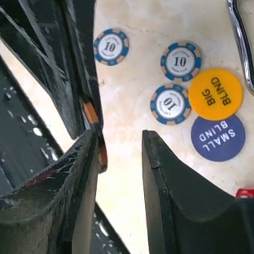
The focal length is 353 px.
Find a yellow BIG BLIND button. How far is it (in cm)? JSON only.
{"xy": [215, 94], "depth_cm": 32.2}
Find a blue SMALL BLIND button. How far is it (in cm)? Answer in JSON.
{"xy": [217, 137], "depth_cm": 31.7}
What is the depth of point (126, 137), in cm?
35.1
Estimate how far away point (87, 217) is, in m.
0.116
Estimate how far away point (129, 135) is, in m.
0.350
